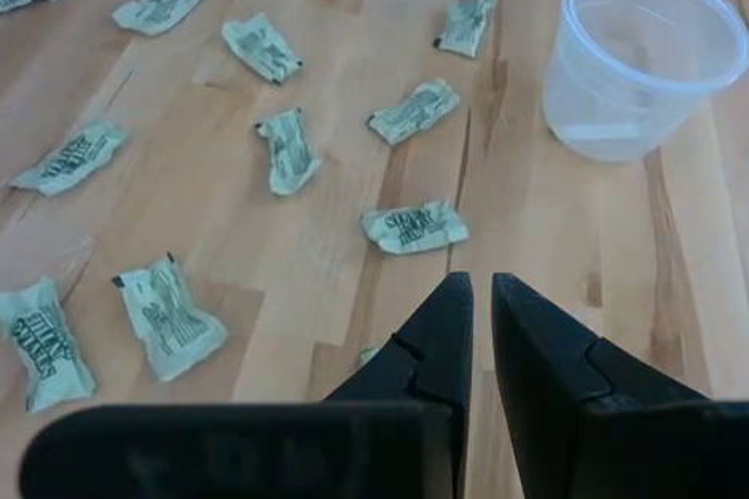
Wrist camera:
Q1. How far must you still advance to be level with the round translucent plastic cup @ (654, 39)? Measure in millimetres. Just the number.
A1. 253

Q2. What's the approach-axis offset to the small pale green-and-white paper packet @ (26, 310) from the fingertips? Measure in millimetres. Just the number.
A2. 99

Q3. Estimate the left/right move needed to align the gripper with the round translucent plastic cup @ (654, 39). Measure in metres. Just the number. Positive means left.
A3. -0.124

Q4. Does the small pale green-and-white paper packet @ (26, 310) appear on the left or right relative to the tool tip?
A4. left

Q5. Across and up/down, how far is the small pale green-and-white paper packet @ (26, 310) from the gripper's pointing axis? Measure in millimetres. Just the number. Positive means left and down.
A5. [193, 63]

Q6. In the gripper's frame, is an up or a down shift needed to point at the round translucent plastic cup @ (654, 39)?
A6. up

